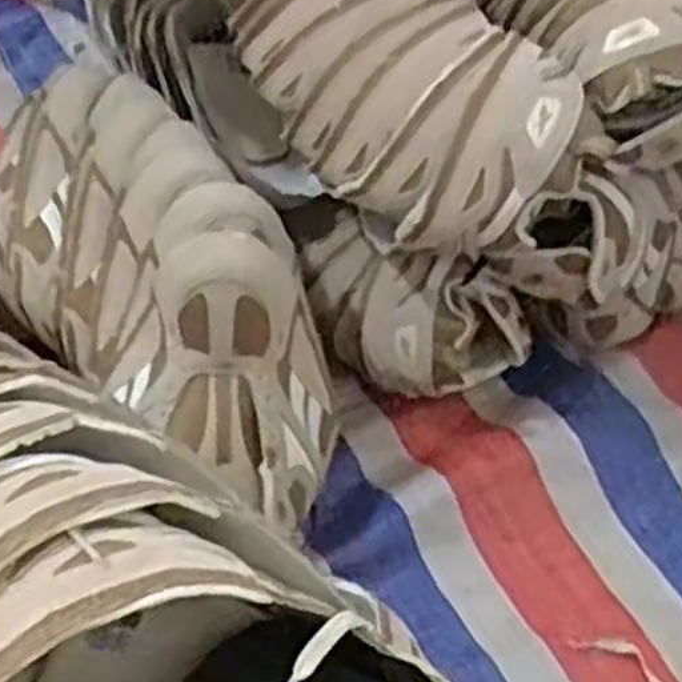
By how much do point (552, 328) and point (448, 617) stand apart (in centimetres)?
27.3

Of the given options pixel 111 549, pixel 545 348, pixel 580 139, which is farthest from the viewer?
pixel 545 348

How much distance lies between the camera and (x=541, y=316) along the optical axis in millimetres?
911

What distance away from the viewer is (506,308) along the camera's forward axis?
33.20 inches

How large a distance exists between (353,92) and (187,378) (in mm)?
228

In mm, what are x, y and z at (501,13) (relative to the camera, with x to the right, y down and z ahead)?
(129, -263, 847)

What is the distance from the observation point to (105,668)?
1.541 feet

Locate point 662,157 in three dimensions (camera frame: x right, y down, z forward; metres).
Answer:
(0.232, -0.132, 0.762)

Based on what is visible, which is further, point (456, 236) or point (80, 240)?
point (80, 240)

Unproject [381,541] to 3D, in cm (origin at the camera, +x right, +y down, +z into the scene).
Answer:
(3.1, 15.4, 80.5)

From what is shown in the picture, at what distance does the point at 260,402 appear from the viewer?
72.5 centimetres

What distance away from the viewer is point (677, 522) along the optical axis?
2.753 feet

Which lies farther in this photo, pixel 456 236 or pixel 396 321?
pixel 396 321

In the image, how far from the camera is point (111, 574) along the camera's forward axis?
40.0 centimetres

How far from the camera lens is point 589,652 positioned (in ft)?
2.522

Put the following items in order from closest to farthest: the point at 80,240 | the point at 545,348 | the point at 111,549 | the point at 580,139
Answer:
the point at 111,549 < the point at 580,139 < the point at 80,240 < the point at 545,348

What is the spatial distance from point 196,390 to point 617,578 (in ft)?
1.169

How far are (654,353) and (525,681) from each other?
317 mm

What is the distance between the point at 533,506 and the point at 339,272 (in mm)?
242

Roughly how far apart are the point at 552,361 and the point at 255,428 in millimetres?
299

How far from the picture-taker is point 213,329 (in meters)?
0.705

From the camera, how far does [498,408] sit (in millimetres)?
887

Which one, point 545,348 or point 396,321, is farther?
point 545,348
